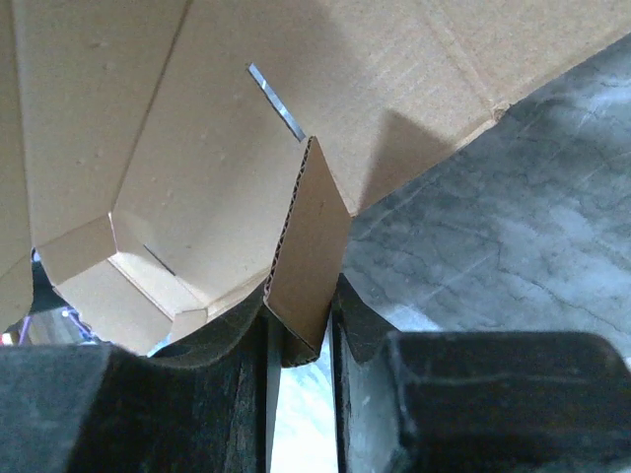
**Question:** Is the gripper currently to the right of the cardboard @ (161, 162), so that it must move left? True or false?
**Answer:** true

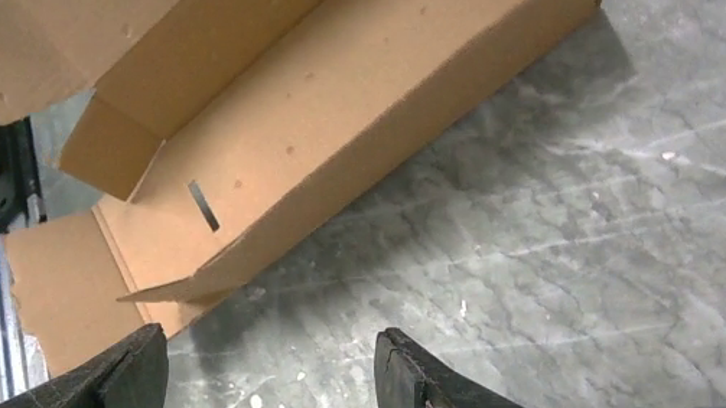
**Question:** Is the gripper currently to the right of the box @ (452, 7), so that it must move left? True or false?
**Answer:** false

